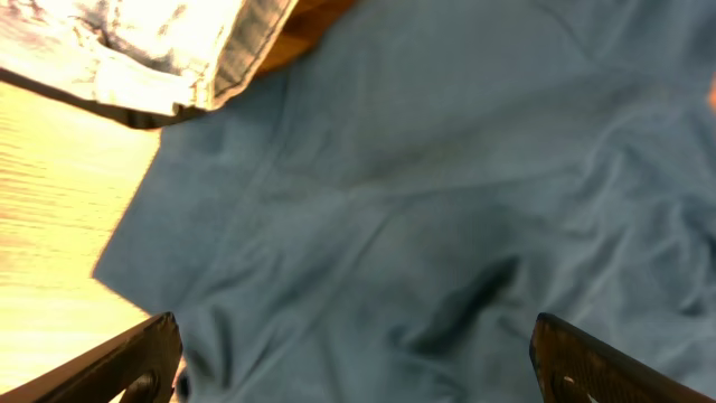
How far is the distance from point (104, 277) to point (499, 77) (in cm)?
29.7

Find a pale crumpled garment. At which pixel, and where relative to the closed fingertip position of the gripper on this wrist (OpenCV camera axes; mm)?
(147, 45), offset (-74, -90, 33)

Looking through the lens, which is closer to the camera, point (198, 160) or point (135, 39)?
point (135, 39)

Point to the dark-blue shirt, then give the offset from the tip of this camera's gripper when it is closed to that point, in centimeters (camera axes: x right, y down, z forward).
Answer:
(449, 202), offset (6.8, -3.4, 17.3)

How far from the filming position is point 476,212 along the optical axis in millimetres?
275

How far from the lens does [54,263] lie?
0.714 feet

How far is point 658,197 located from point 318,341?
312mm

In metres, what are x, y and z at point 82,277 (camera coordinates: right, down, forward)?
(-0.171, 0.046, 0.222)

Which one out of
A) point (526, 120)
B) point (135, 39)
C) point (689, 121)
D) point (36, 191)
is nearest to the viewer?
point (135, 39)

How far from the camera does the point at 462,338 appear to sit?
0.291 meters

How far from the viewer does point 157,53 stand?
12.9 centimetres

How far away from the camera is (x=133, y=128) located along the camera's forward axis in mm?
213

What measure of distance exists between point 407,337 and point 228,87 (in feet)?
0.716

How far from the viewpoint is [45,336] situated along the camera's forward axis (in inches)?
8.78

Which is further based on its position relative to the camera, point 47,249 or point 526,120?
point 526,120

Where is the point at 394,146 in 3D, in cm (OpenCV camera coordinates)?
(2.5, -3.9, 25.2)

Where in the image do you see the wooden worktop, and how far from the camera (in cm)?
(56, 224), 21.4 cm

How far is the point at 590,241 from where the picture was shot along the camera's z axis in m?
0.303

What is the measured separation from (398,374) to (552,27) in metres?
0.286

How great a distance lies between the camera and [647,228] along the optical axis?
315 millimetres
